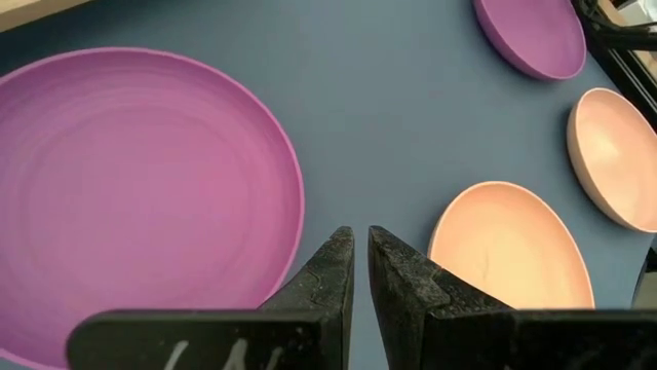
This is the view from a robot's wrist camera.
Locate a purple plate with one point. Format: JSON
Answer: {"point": [134, 195]}
